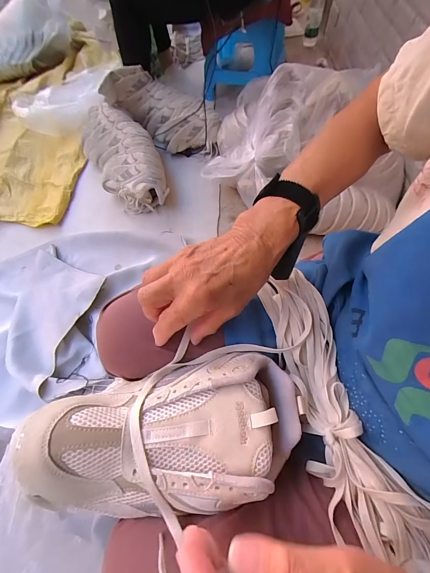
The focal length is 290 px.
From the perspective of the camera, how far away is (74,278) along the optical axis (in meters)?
0.839

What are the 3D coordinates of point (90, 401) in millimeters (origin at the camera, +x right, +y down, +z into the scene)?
(-104, 96, 246)

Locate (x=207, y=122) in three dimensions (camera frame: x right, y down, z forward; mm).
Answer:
(-28, -584, 1047)

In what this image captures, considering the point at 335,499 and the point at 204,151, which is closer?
the point at 335,499

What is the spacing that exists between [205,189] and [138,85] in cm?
51.8

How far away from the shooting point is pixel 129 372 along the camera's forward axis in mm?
308

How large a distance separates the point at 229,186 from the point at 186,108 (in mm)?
346

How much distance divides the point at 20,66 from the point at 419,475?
85.94 inches

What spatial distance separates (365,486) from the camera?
0.241 m

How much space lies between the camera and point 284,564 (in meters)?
0.143

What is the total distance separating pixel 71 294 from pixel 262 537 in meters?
0.767

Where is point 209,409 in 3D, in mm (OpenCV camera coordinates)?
(-4, 100, 238)

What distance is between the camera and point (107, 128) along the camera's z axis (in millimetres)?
1045

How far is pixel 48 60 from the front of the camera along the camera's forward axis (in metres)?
1.726

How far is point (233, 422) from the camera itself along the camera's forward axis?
0.235 m

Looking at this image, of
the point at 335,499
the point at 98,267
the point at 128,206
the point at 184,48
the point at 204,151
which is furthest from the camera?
the point at 184,48

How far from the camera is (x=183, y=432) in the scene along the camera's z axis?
0.230 m

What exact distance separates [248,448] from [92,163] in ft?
3.827

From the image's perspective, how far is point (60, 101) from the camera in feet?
4.105

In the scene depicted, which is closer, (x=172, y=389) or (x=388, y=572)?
(x=388, y=572)

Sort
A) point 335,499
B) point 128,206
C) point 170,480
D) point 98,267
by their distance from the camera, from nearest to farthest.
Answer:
point 170,480 < point 335,499 < point 98,267 < point 128,206

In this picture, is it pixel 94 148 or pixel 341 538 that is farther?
pixel 94 148

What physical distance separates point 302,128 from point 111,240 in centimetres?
62.8
